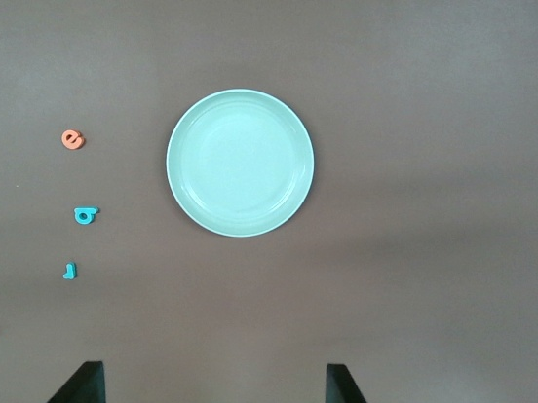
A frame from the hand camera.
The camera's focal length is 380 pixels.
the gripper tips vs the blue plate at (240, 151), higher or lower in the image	lower
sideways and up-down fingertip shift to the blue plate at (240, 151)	1 cm to the right and 13 cm up
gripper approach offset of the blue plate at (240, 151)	38 cm
